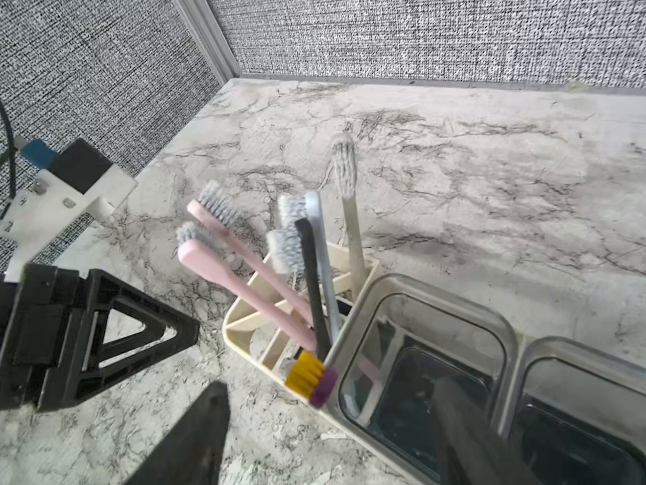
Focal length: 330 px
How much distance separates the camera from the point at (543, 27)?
approximately 0.343 m
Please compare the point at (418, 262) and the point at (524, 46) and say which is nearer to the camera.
the point at (418, 262)
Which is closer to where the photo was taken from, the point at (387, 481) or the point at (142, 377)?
the point at (387, 481)
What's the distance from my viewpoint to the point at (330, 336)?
approximately 0.185 m
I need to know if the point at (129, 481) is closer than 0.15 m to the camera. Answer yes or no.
yes
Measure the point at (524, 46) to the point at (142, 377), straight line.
approximately 0.541 m
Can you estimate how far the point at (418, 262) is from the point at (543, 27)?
approximately 0.286 m
